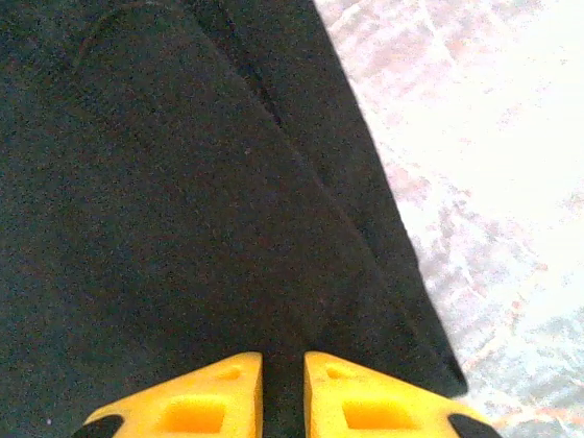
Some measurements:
distance camera to point <227, 24> (cm): 7.2
distance camera to point <473, 196> (cm): 9.1
distance camera to point <14, 422> (cm): 9.6
distance camera to point <114, 314> (cm): 8.8
distance camera to point <153, 243> (cm): 8.4
distance camera to point <556, 295> (cm): 10.2
